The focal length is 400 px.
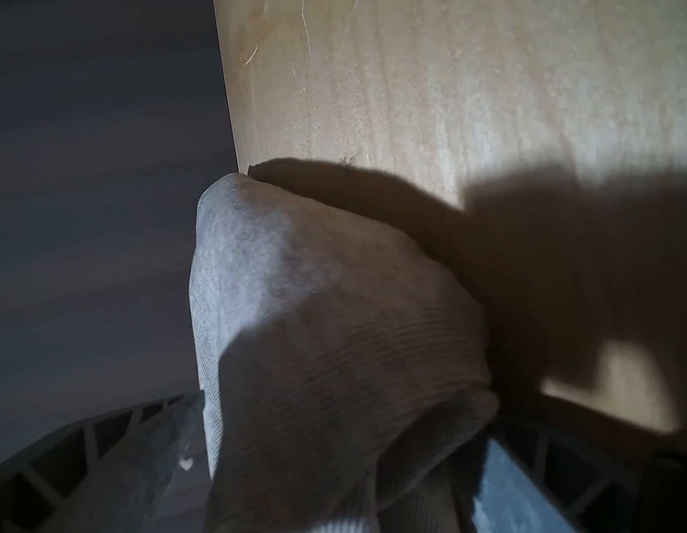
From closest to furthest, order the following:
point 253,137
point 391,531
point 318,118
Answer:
point 391,531
point 318,118
point 253,137

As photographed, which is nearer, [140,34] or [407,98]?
[407,98]

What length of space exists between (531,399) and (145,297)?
2.710 ft

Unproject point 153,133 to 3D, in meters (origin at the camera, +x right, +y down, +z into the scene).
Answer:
(-0.351, -0.251, 0.712)

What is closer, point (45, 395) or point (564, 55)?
point (564, 55)

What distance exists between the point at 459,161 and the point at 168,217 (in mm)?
767

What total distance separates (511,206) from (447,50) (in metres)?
0.040

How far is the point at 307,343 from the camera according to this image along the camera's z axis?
0.296 ft

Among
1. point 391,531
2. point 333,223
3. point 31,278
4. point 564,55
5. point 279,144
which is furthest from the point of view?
point 31,278

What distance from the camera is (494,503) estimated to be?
7.9 cm

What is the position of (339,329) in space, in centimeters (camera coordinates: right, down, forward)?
(-0.1, 1.4, 9.0)

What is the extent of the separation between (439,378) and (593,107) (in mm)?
58

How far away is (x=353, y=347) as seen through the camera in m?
0.087

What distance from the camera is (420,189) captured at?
11.4 centimetres

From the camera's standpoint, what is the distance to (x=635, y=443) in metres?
0.068

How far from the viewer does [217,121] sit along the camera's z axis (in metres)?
0.758

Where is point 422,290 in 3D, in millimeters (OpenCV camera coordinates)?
(19, 5, 96)

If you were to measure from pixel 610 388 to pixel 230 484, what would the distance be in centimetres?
7.9

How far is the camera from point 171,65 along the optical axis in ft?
2.270

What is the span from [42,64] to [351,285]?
0.800m

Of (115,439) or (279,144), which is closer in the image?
(115,439)

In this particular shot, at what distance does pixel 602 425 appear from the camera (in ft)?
0.246

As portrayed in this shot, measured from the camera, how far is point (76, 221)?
69.0 cm
